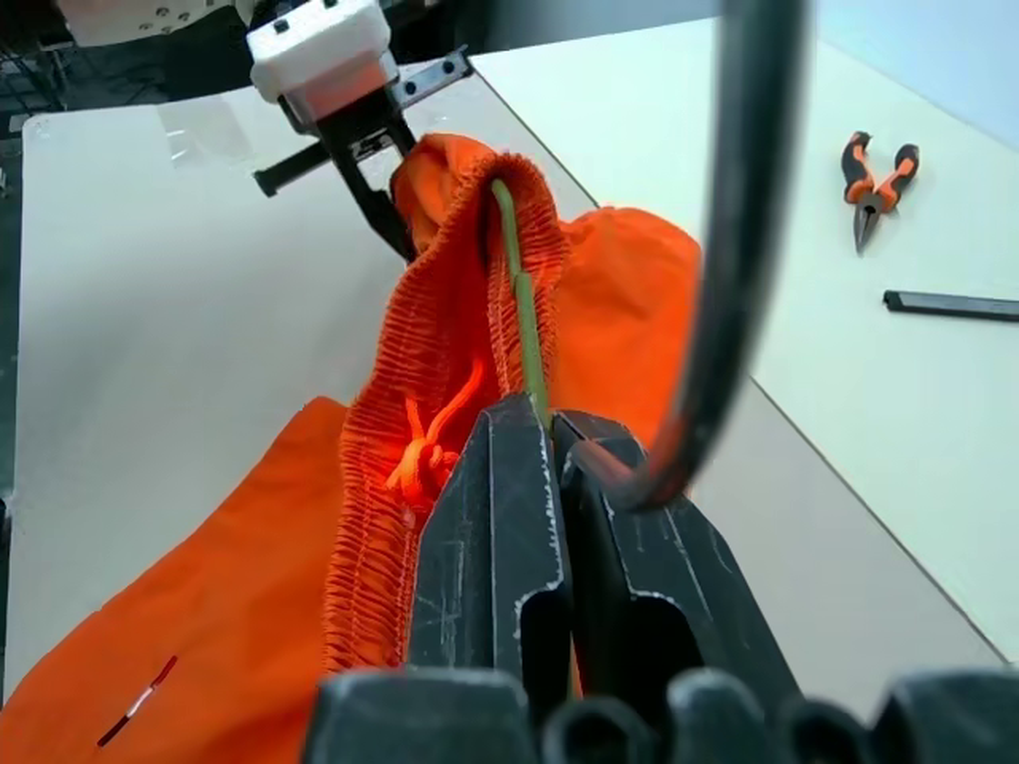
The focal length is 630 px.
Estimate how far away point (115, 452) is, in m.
0.319
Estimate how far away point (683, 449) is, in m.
0.061
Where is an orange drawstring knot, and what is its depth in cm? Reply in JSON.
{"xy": [419, 478], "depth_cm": 14.5}
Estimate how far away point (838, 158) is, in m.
0.529
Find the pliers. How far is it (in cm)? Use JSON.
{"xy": [871, 202], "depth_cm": 47.0}
